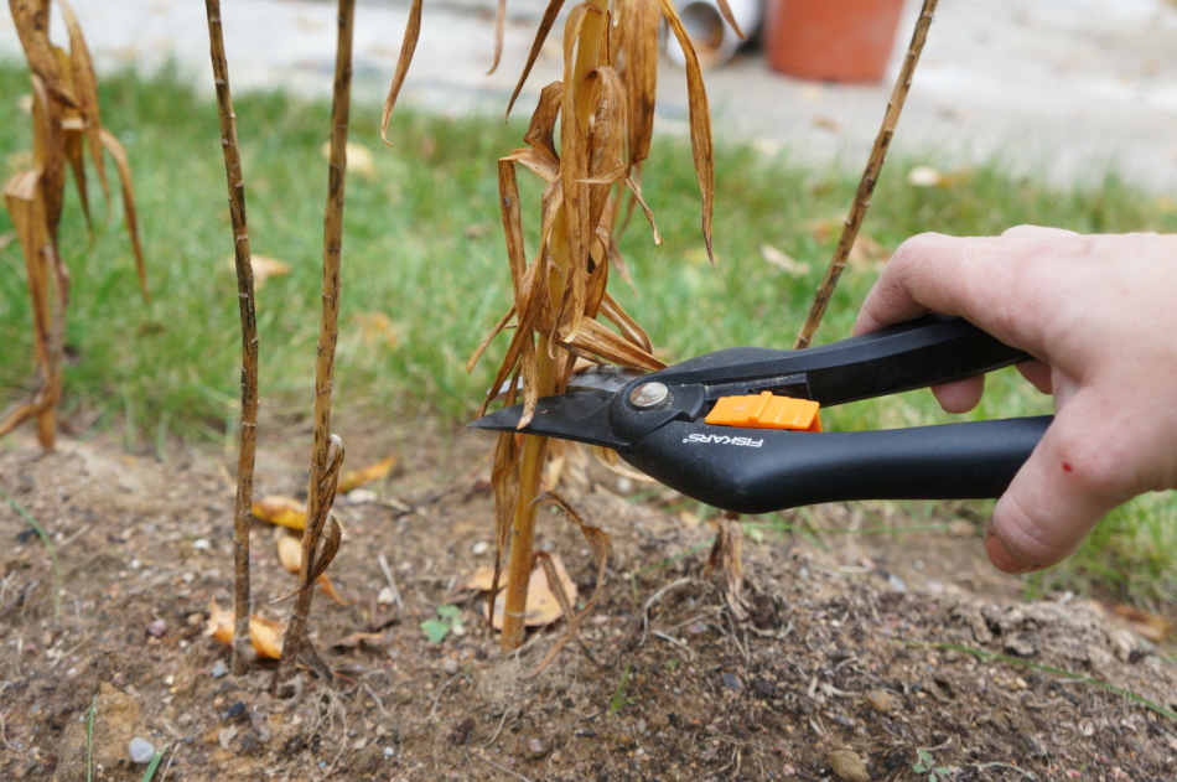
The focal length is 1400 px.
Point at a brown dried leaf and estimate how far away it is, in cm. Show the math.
Position in the image: (128, 203)
Endpoints: (104, 128), (149, 301)
Apparent span = sqrt((149 - 104)**2 + (301 - 128)**2) = 179 px
Actual span ~ 7.4 cm
Distance from the camera = focal length * actual span / apparent span = 1400 * 7.4 / 179 = 57.9 cm
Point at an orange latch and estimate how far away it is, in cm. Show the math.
Position in the image: (766, 413)
Endpoints: (708, 413), (820, 417)
Apparent span = sqrt((820 - 708)**2 + (417 - 413)**2) = 112 px
Actual span ~ 3.5 cm
Distance from the camera = focal length * actual span / apparent span = 1400 * 3.5 / 112 = 43.8 cm
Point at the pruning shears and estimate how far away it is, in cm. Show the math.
Position in the image: (778, 424)
Endpoints: (471, 424), (1051, 419)
Apparent span = sqrt((1051 - 471)**2 + (424 - 419)**2) = 580 px
Actual span ~ 17.9 cm
Distance from the camera = focal length * actual span / apparent span = 1400 * 17.9 / 580 = 43.2 cm
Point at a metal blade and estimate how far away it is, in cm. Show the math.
Position in the image: (561, 419)
Endpoints: (472, 421), (607, 420)
Apparent span = sqrt((607 - 472)**2 + (421 - 420)**2) = 135 px
Actual span ~ 4.4 cm
Distance from the camera = focal length * actual span / apparent span = 1400 * 4.4 / 135 = 45.6 cm
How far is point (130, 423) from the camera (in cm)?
66.3
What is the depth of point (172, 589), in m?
0.552
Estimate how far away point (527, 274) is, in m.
0.431
